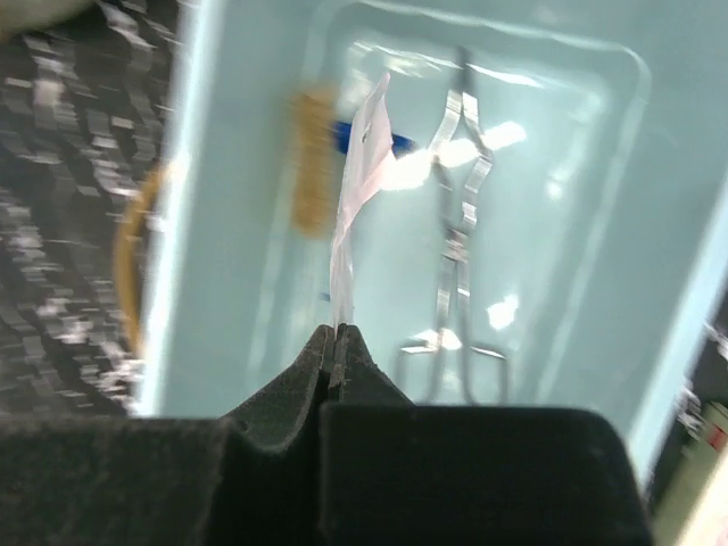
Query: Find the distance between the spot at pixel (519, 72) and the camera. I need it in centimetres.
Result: approximately 29 cm
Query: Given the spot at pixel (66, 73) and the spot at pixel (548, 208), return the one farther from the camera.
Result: the spot at pixel (66, 73)
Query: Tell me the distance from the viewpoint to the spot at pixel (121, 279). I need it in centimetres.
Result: approximately 38 cm
